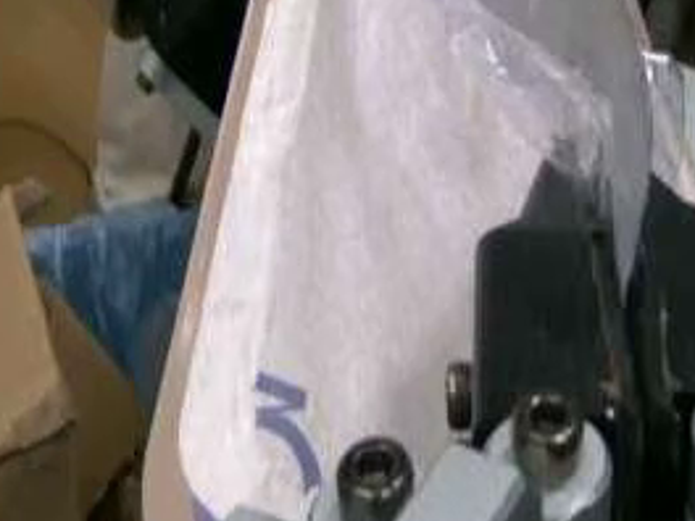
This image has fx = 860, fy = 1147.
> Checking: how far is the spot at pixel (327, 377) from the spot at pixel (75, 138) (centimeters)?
approximately 184.7cm
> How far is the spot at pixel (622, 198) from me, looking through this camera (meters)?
approximately 0.120m
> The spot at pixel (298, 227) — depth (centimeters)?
approximately 12.6cm
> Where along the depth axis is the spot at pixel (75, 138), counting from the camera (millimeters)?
approximately 1874mm
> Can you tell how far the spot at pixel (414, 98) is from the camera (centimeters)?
approximately 14.1cm
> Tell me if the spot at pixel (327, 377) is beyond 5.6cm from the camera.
yes
